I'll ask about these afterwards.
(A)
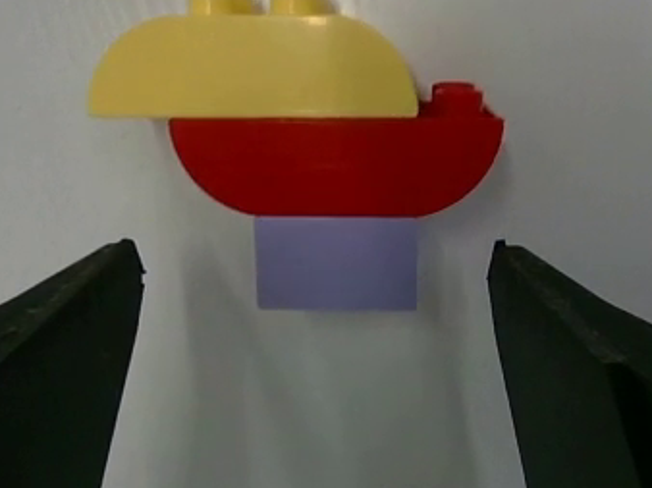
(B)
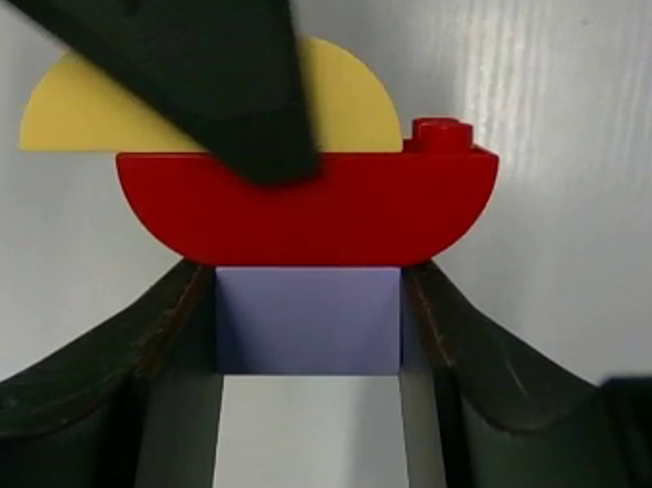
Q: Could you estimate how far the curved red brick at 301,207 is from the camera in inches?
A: 4.9 inches.
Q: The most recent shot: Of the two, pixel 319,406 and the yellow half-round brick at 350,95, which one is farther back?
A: Pixel 319,406.
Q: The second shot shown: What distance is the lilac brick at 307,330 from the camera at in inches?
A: 5.2 inches.
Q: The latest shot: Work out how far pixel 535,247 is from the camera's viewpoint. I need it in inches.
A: 10.3 inches.
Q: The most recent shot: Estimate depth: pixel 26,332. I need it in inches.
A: 12.5 inches.
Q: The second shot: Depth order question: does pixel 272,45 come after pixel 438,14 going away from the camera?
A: No.
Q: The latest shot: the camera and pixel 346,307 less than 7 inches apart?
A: Yes.
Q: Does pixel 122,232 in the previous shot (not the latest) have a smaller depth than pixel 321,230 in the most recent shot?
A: No.
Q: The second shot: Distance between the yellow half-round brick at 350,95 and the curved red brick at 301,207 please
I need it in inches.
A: 0.8 inches.
